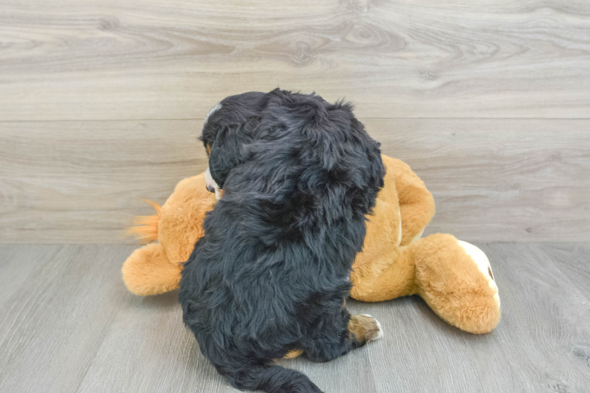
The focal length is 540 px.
Measure the straight-line distance from pixel (153, 35) to the tan stuffed animal at (372, 266). Answer: 41.7 cm.
How far is the tan stuffed animal at (372, 266) from where the picture was taken? Answer: 66.8 cm.
i need the depth for pixel (294, 52) Answer: 72.1 cm.
Tell me the distance from the viewpoint to pixel (71, 245). Answer: 84.6 cm.
How far does the camera sit from pixel (197, 22)? Answer: 71.0 cm.
Work out how far pixel (153, 35) is from the camera's viewpoint. Answer: 71.6 cm.
